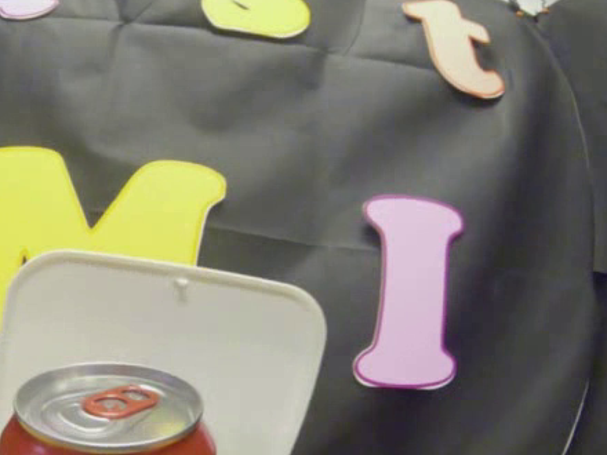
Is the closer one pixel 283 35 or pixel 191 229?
pixel 191 229

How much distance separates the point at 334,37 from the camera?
0.73 meters

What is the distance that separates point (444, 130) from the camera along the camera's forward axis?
71.9 centimetres

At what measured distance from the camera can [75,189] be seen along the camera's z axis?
535 millimetres

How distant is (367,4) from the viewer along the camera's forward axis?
77.8 centimetres

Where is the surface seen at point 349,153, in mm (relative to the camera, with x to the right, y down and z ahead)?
(77, -125, 668)

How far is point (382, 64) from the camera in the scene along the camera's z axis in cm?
73.7

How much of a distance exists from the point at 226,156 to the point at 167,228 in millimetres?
146

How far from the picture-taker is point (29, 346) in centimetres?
18.4

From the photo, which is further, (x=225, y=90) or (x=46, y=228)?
(x=225, y=90)

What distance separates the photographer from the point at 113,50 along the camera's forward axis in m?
0.62

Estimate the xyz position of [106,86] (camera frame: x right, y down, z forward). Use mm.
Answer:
(-273, -253, 592)

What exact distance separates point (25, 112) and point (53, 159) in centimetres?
10.7

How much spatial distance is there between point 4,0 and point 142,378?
0.85 m

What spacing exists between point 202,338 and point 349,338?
0.39 meters

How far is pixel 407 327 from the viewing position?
0.61 m

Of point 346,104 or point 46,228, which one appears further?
point 346,104
